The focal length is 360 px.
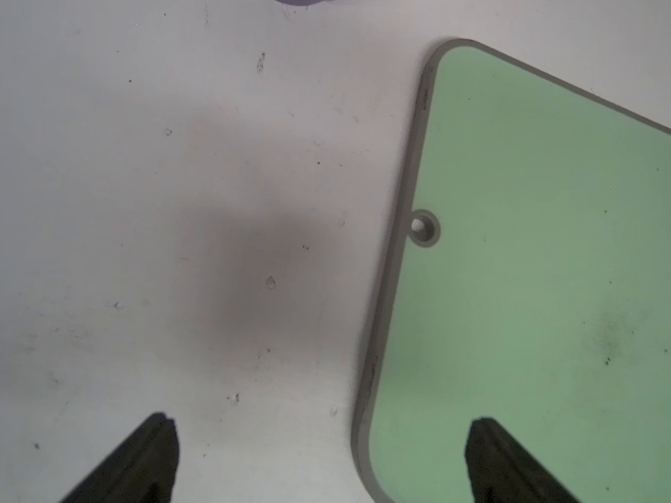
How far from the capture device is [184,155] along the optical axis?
0.546 ft

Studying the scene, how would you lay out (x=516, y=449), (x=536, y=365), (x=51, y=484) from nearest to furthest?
(x=516, y=449) → (x=51, y=484) → (x=536, y=365)

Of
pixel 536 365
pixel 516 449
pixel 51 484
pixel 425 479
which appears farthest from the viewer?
pixel 536 365

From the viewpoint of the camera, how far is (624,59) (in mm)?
250

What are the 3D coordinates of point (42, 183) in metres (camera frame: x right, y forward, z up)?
(-0.127, 0.150, 0.028)

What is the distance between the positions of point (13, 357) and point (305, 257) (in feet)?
0.398

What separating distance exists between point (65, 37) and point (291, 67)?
10.9cm

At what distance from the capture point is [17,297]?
0.141m

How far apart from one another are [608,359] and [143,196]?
0.245m

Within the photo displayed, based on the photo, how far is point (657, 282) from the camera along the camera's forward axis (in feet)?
0.691

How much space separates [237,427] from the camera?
153 mm

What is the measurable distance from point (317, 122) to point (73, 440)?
0.547ft

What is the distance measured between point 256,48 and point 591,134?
0.673ft

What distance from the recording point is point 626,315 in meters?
0.201

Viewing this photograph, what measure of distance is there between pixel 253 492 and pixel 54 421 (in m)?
0.081

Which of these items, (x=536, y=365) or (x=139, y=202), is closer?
(x=139, y=202)

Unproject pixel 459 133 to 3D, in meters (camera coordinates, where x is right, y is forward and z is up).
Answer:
(0.068, 0.197, 0.062)

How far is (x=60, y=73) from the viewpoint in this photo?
16.0 cm

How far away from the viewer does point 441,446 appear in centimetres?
16.5

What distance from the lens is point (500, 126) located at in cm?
20.4

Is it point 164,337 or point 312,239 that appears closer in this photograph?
point 164,337

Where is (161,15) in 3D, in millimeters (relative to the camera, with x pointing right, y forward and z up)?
(-90, 176, 114)

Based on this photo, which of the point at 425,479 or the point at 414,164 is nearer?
the point at 425,479
